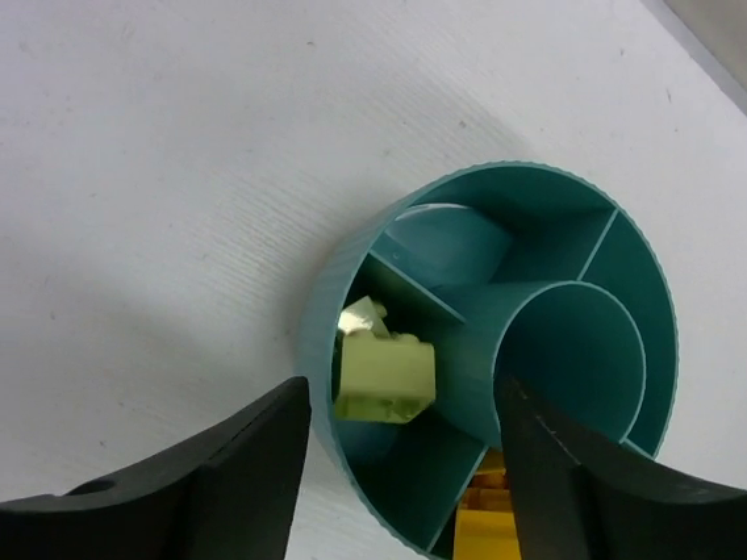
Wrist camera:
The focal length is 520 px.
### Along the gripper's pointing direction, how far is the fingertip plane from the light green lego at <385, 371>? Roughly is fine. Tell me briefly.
Roughly 2 centimetres.

